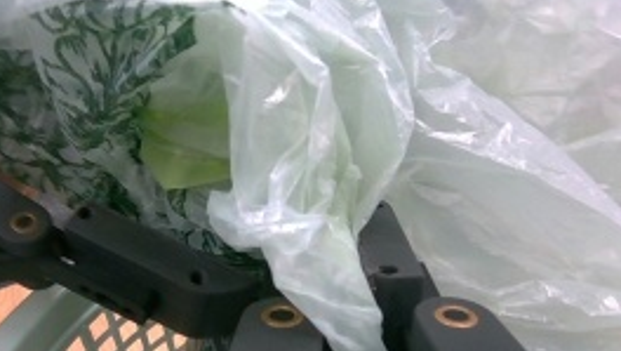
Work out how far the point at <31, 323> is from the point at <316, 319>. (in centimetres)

13.1

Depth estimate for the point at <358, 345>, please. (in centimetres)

7.2

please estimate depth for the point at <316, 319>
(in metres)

0.069

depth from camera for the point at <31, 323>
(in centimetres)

15.9

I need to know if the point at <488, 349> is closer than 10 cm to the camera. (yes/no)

yes

